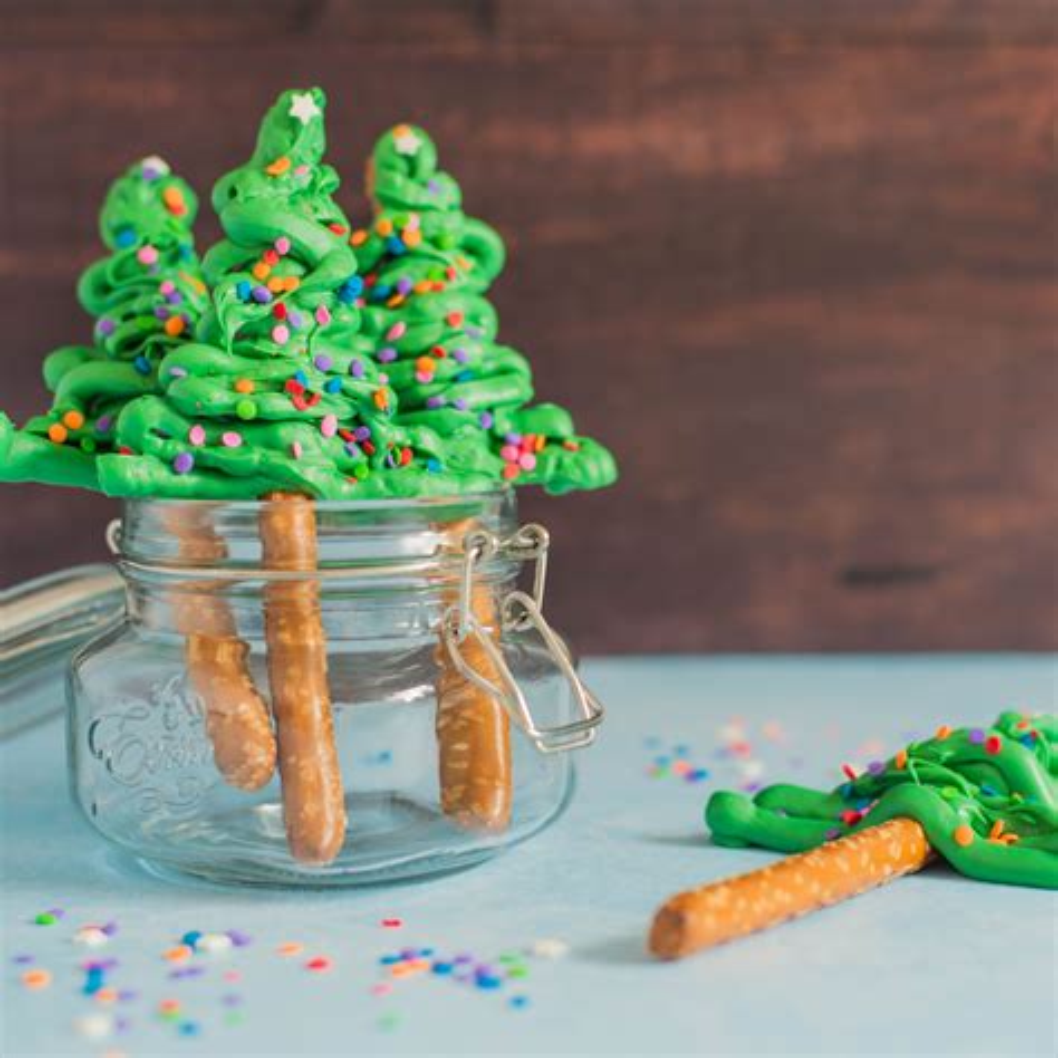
(1) Grasp planning: width of the glass mason jar seen at (326, 688)? I need it in mm. No need to be exact.
Solution: I'd estimate 102 mm.
(2) Grasp planning: width of the pretzel stick seen at (302, 684)? I need it in mm. No need to be exact.
Solution: I'd estimate 11 mm.
(3) Grasp planning: width of the green icing swirl seen at (280, 353)? I need it in mm. No need to be exact.
Solution: I'd estimate 79 mm.
(4) Camera distance of the glass mason jar seen at (326, 688)? I need it in mm. No need to be exact.
Solution: I'd estimate 516 mm.
(5) I need the length of the frosted pretzel tree treat seen at (460, 414). I need it in mm. No need to be exact.
Solution: It comes to about 151 mm.
